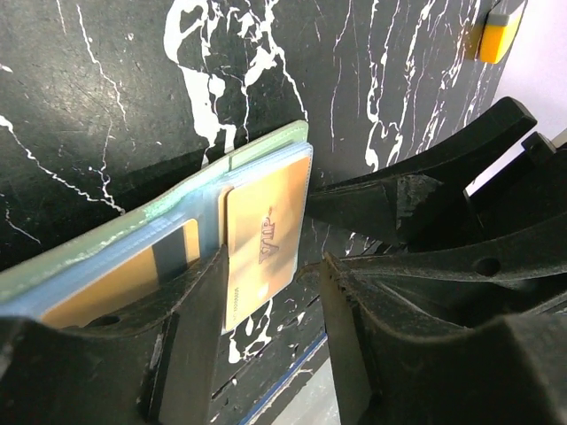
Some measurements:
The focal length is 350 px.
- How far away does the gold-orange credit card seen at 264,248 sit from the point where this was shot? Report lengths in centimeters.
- Around 17.2cm.
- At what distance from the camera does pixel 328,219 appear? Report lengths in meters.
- About 0.206m from the camera.
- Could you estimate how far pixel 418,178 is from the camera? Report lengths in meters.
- 0.183m from the camera.
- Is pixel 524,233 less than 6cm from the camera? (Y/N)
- N
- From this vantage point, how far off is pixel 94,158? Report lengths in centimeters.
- Close to 10.5cm.
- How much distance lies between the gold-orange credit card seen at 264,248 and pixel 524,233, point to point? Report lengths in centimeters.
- Close to 10.9cm.
